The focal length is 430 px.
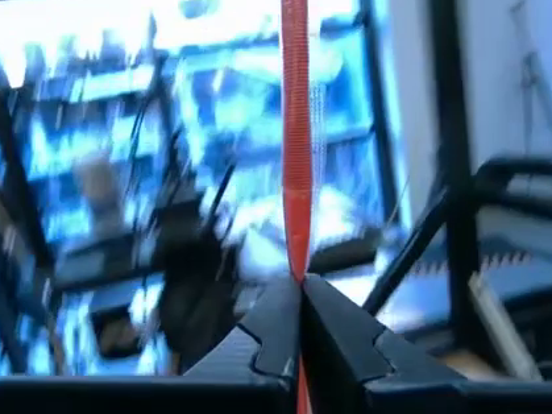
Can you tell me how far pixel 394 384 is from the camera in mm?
52

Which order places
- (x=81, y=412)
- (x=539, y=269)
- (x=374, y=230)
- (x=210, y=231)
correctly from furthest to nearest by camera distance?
1. (x=374, y=230)
2. (x=539, y=269)
3. (x=210, y=231)
4. (x=81, y=412)

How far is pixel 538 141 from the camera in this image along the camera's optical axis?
2.618 meters

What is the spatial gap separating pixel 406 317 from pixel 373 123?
2701 mm

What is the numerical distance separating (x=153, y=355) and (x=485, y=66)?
2.850 metres

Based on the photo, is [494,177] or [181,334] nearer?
[181,334]

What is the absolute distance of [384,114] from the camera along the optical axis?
320.8 cm

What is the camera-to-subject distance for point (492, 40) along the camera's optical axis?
8.598 feet

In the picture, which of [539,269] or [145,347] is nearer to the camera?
[145,347]

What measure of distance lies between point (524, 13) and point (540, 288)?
8.015 feet

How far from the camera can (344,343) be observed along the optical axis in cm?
6.9

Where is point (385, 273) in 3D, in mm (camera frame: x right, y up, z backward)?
(151, -93, -598)

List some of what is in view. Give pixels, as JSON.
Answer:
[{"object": "thin red utensil", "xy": [294, 120]}]

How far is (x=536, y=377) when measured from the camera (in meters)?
0.542

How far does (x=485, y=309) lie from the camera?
0.585m

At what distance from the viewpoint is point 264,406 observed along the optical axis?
34mm

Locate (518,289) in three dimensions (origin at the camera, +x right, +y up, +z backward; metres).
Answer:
(0.405, -0.138, -0.721)

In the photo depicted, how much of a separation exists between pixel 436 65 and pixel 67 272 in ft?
2.453
